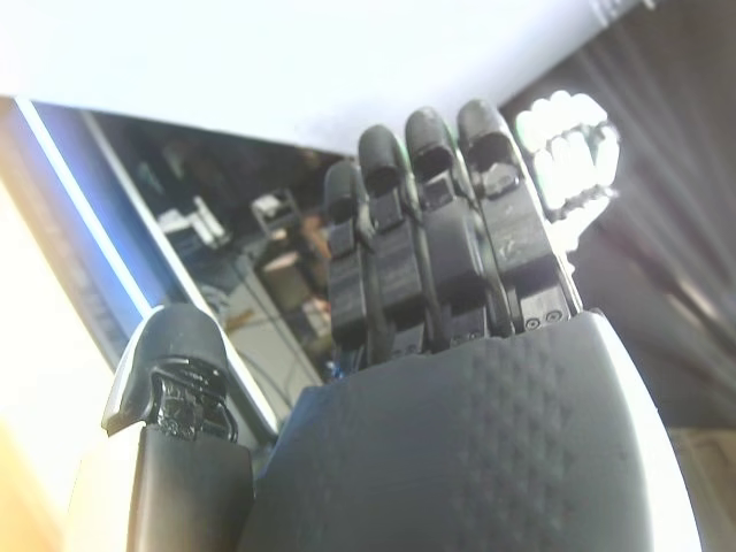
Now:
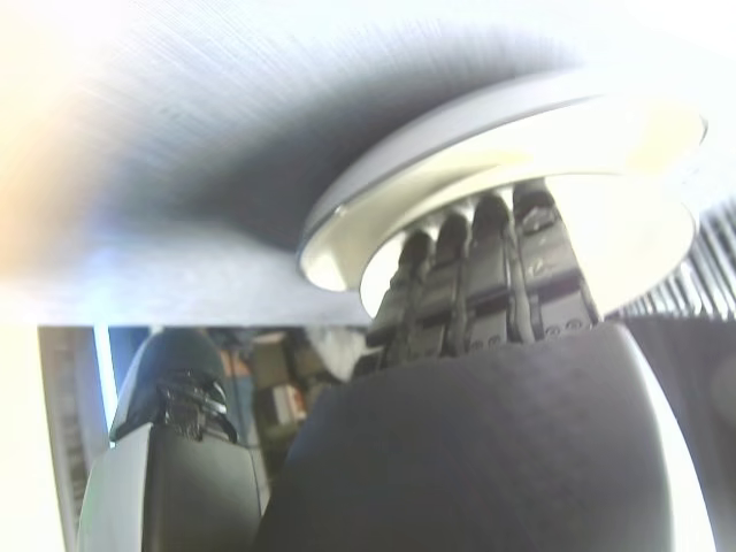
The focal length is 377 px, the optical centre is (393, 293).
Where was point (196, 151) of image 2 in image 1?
out of view
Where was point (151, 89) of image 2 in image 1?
out of view
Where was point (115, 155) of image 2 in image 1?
out of view
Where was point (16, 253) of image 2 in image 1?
out of view
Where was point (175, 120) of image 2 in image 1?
out of view
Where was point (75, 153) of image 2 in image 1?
out of view
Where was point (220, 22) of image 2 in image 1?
out of view
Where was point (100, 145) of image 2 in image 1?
out of view
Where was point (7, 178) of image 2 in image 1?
out of view
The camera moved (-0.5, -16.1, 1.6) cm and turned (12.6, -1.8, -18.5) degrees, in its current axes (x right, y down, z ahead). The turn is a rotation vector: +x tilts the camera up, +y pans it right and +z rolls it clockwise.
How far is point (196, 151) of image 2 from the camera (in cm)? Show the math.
Same point in image 1: out of view, so can't triangulate
Depth ≈ 10.6 cm
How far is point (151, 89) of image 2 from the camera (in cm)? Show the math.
Same point in image 1: out of view, so can't triangulate
Depth ≈ 8.3 cm
